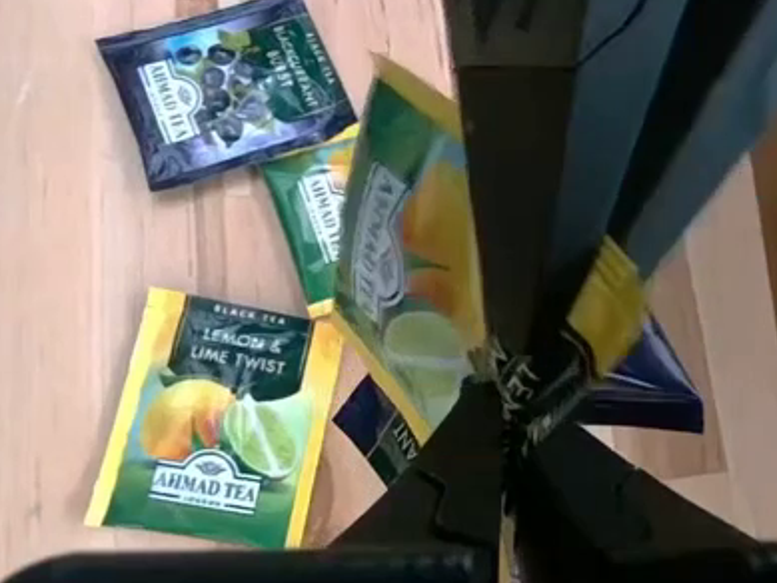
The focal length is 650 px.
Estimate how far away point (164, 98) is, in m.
0.229
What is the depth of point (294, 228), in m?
0.228
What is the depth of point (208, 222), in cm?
22.7
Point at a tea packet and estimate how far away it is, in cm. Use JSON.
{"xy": [206, 476], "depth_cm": 20.4}
